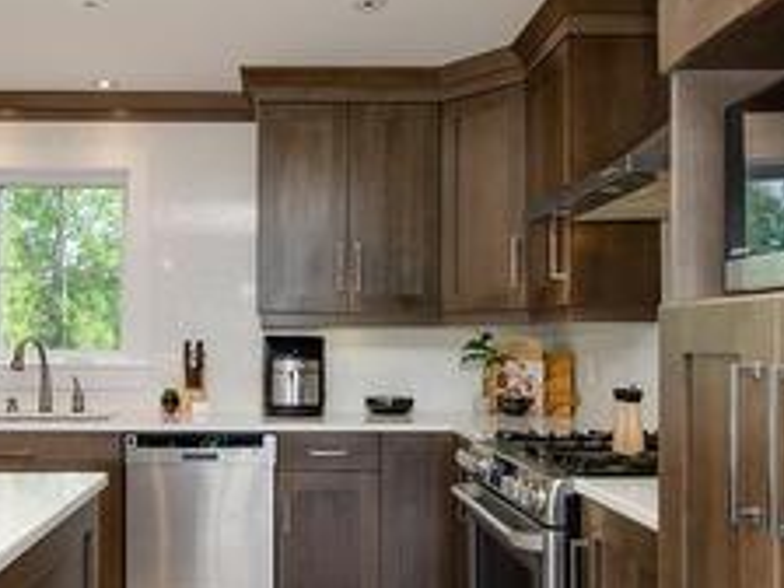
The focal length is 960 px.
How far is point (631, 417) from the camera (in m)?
2.71
